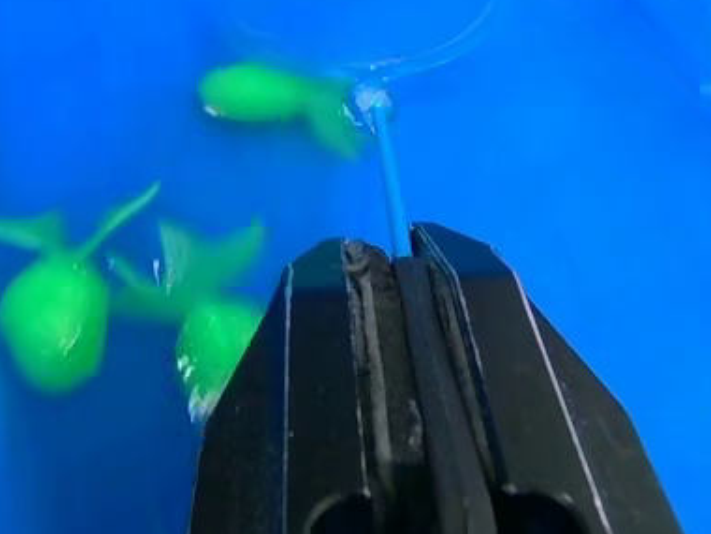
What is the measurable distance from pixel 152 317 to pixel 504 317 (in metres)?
0.09

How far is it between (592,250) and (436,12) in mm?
72

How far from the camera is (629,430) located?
2.53 inches

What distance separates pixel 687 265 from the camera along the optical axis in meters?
0.16

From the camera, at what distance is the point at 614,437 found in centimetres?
6.3

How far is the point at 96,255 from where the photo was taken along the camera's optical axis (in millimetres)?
146

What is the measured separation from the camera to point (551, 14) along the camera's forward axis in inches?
7.28

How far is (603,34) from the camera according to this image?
7.21 inches

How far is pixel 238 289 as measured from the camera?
144 mm

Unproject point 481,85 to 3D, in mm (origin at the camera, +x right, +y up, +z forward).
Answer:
(30, 44, 174)

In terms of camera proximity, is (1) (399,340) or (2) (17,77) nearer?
(1) (399,340)

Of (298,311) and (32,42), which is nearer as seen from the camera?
(298,311)

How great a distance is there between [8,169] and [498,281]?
119 millimetres

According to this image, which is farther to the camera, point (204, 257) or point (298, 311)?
point (204, 257)

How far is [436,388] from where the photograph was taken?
6.5cm

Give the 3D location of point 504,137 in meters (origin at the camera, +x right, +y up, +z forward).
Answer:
(0.034, 0.030, 0.168)

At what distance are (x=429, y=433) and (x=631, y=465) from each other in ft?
0.05

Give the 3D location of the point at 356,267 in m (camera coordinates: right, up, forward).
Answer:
(0.000, 0.000, 0.080)

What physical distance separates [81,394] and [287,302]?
0.239 feet

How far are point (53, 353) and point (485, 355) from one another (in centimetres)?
9.0

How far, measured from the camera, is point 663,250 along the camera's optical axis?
160 millimetres
